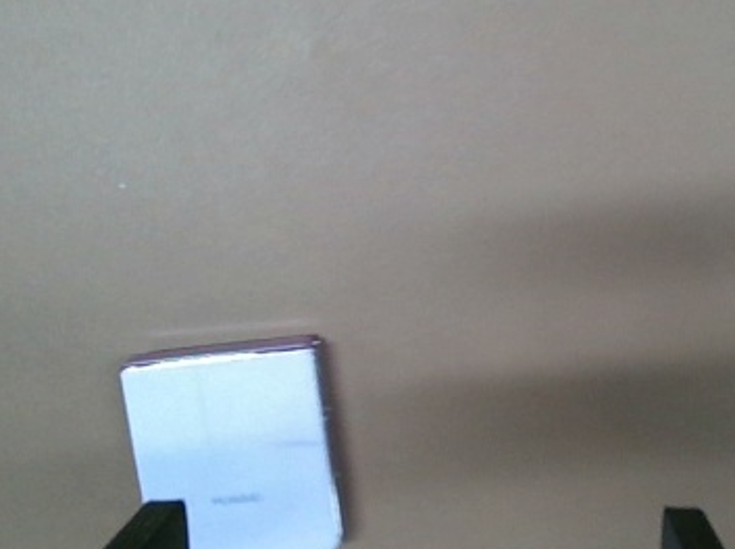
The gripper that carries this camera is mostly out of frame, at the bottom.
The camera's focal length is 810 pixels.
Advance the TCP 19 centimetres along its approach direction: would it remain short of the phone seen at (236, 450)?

no

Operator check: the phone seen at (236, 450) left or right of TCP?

Easy: left.

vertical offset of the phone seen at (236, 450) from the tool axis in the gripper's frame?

It's 3.9 centimetres down in the gripper's frame.

